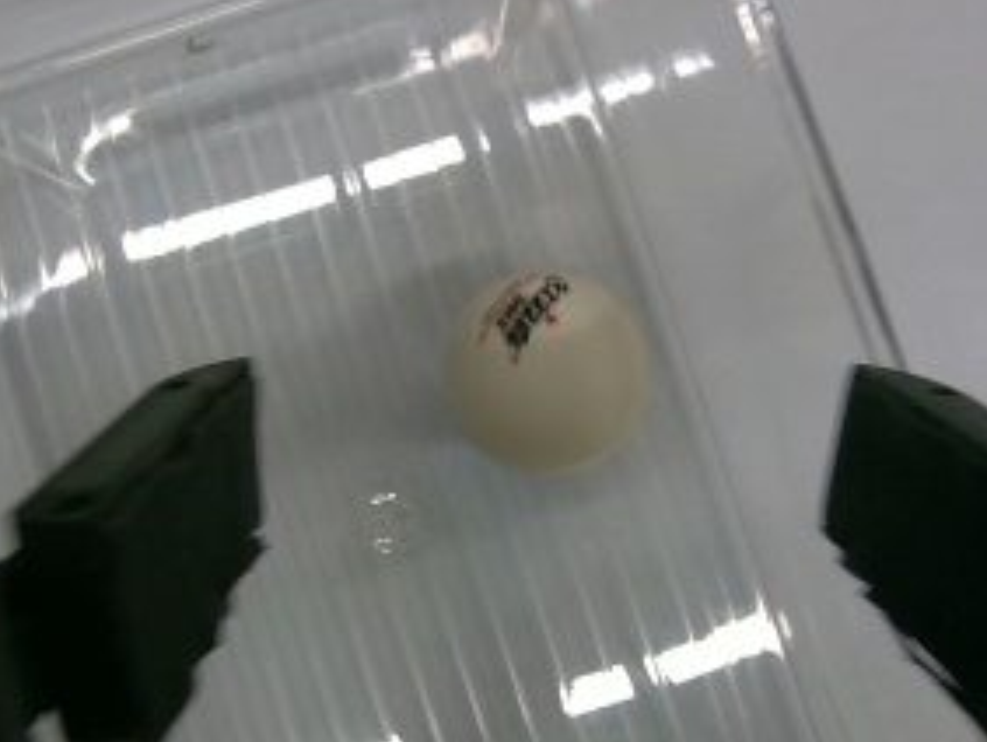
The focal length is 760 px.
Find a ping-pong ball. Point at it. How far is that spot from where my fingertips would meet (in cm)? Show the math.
Where the fingertips would meet: pixel (544, 425), depth ≈ 11.2 cm
Ping-pong ball: pixel (544, 358), depth ≈ 14.0 cm
Ahead = object depth - fingertip depth = 14.0 - 11.2 = 2.8 cm
Right of the fingertips ≈ 0.3 cm
Down from the fingertips ≈ -1.1 cm
Distance = √(ahead² + right² + down²) = √(2.8² + 0.3² + (-1.1)²) = 3.0 cm
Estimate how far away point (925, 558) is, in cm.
8.0
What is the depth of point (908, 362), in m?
0.18
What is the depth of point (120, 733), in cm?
6.9
